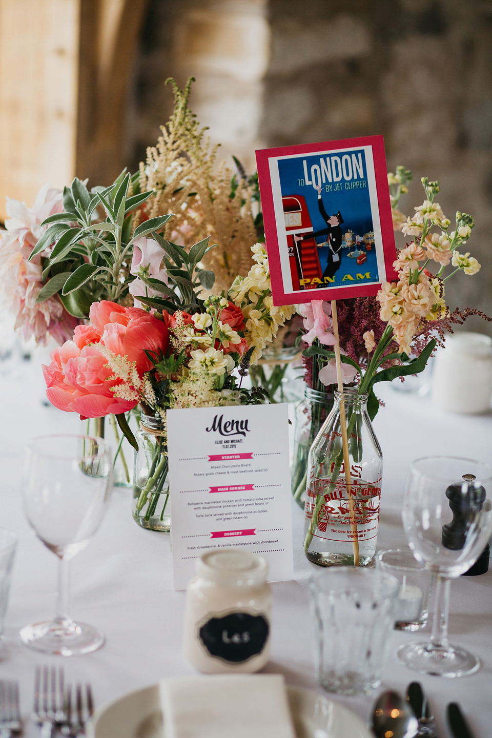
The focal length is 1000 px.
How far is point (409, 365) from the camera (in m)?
0.864
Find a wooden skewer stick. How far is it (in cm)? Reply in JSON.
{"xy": [344, 437], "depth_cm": 85.1}
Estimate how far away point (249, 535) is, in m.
0.840
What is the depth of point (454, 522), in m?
0.730
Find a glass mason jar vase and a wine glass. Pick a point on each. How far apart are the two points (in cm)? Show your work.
Glass mason jar vase: at (339, 496), depth ≈ 86.3 cm
Wine glass: at (65, 524), depth ≈ 72.0 cm
Offset in the image plane ≈ 21.0 cm
Depth offset = 86.3 − 72.0 = 14.3 cm
Distance = √(offset in the image plane² + depth offset²) = √(21.0² + 14.3²) = 25.4 cm
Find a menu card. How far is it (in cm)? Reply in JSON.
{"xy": [230, 485], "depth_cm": 83.4}
